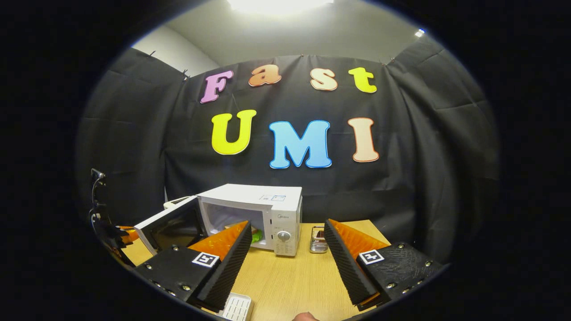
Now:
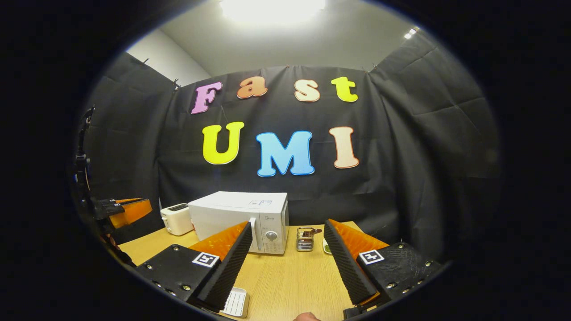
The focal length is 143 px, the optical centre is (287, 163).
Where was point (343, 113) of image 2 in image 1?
[362, 104]
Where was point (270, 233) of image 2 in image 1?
[282, 234]
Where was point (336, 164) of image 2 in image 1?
[355, 157]
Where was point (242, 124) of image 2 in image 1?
[254, 112]
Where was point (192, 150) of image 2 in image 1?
[200, 140]
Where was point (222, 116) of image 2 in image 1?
[233, 104]
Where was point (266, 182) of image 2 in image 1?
[279, 175]
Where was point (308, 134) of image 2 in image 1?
[326, 124]
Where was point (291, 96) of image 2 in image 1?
[307, 84]
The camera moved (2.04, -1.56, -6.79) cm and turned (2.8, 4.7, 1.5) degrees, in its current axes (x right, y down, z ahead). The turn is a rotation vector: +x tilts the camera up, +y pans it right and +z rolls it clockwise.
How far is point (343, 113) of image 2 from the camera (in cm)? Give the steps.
In image 1: (362, 104)
Lens distortion: too large to triangulate
Depth ≈ 87.0 cm
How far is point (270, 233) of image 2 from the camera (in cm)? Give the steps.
In image 1: (282, 234)
Lens distortion: too large to triangulate
Depth ≈ 45.0 cm
